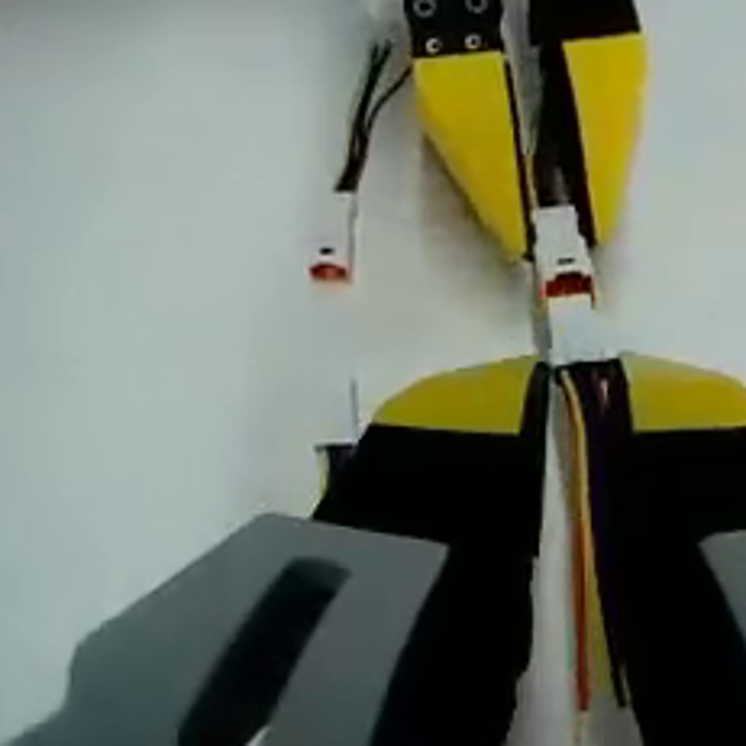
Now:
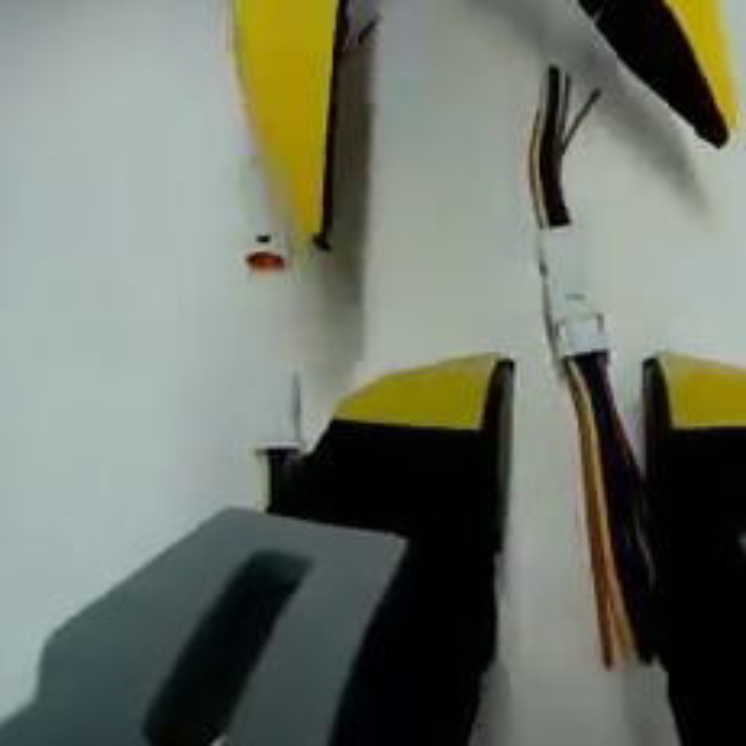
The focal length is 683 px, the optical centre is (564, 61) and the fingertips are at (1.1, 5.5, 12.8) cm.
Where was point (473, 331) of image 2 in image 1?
[518, 334]
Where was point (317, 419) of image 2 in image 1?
[362, 422]
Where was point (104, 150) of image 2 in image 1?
[168, 159]
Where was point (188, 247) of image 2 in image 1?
[249, 252]
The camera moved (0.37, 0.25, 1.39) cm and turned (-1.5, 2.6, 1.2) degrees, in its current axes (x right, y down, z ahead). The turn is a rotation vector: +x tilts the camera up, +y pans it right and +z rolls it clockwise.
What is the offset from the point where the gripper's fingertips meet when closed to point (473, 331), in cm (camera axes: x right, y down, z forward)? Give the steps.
Match in image 1: (518, 334)
Lens distortion: too large to triangulate
Depth by eye ≈ 14.1 cm
Right of the camera ≈ -2.0 cm
Down from the camera ≈ 5.9 cm
Offset = (right, down, depth) - fingertips = (-2.0, 5.9, 14.1) - (1.1, 5.5, 12.8) = (-3.1, 0.4, 1.3) cm
Between the fingers? maybe
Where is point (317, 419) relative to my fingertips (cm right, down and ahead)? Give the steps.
Match in image 1: (362, 422)
Lens distortion: too large to triangulate
Depth by eye ≈ 11.9 cm
Right of the camera ≈ -5.0 cm
Down from the camera ≈ 7.3 cm
Offset = (right, down, depth) - fingertips = (-5.0, 7.3, 11.9) - (1.1, 5.5, 12.8) = (-6.1, 1.8, -0.9) cm
Between the fingers? no
